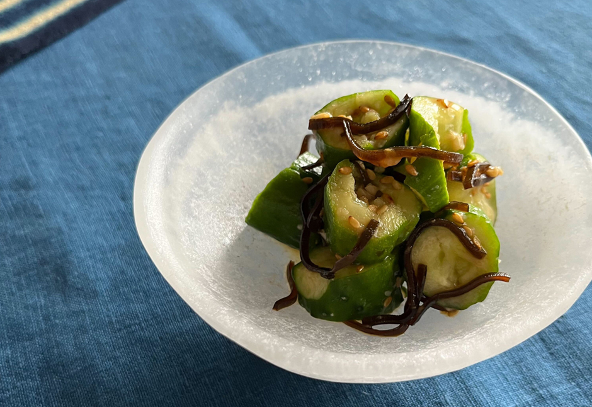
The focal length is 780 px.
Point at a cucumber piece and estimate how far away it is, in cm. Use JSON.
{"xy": [438, 135], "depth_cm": 24.6}
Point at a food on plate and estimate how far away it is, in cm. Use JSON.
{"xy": [386, 213], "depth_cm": 23.3}
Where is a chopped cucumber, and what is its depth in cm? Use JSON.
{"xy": [347, 288], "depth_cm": 23.4}
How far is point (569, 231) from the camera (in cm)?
25.1
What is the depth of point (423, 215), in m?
0.246
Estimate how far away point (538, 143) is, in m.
0.276
